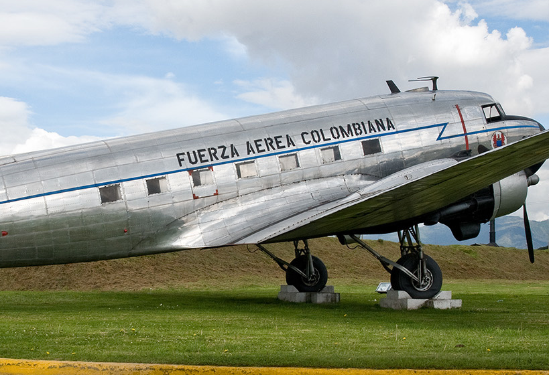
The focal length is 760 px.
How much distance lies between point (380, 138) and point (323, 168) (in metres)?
1.76

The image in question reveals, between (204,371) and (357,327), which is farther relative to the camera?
(357,327)

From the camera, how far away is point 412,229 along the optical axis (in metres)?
20.4

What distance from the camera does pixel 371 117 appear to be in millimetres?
20328

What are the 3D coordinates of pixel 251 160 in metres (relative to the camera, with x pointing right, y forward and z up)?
(-0.58, 19.07, 0.67)

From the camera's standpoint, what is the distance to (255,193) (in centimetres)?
1898

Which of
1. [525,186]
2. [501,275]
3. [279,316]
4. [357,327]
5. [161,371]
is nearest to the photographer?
[161,371]

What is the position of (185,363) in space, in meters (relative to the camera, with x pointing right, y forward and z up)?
(-1.07, 9.05, -2.13)

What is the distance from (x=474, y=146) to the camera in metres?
21.4

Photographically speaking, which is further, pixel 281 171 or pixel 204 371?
pixel 281 171

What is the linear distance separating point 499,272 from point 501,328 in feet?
159

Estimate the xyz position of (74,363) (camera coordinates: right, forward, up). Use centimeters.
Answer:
(-236, 873, -209)

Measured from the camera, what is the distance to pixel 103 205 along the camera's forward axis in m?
17.0

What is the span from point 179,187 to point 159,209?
74 cm

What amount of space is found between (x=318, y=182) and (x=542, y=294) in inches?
621

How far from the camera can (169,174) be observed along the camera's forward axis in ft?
59.1

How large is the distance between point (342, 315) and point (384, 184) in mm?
3444

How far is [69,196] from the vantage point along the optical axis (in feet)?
54.5

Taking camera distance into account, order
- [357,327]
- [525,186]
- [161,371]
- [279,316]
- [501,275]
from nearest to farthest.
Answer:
[161,371]
[357,327]
[279,316]
[525,186]
[501,275]

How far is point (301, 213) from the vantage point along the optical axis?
18739 millimetres

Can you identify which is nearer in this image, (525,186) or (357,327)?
(357,327)

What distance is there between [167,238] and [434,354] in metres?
9.23

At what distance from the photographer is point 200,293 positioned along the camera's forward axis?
29.7 m
